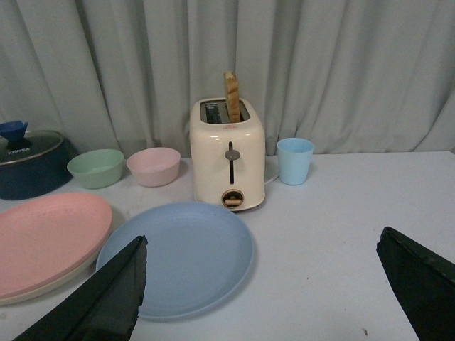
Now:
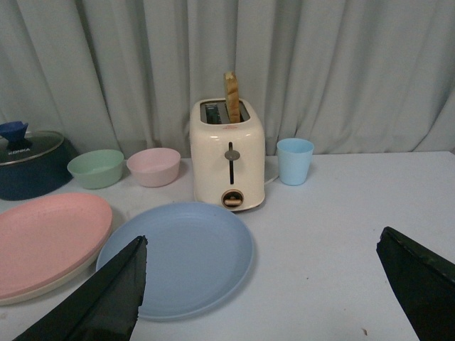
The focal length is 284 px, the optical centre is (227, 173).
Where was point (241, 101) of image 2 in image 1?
[241, 101]
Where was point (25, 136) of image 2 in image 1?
[25, 136]
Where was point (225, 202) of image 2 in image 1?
[225, 201]
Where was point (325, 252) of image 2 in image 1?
[326, 252]
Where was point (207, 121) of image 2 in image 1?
[208, 121]
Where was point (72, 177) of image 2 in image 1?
[71, 176]
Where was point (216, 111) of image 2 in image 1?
[216, 111]
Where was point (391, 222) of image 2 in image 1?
[391, 221]
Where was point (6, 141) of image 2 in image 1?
[6, 140]
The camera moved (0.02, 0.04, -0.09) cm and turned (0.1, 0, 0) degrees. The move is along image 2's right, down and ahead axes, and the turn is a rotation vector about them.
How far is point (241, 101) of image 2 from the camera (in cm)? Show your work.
In image 1: (241, 101)
Lens distortion: small
Corrected for the turn = (241, 101) rotated by (-0.1, 0, 0) degrees = (241, 102)
Shift in y = 102 - 101 = 1 px, too small to triangulate
Estimated depth ≈ 59.6 cm
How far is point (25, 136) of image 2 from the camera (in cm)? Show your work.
In image 1: (25, 136)
Lens distortion: small
Corrected for the turn = (25, 136) rotated by (-0.1, 0, 0) degrees = (25, 137)
Shift in y = 137 - 136 = 1 px, too small to triangulate
Estimated depth ≈ 63.3 cm
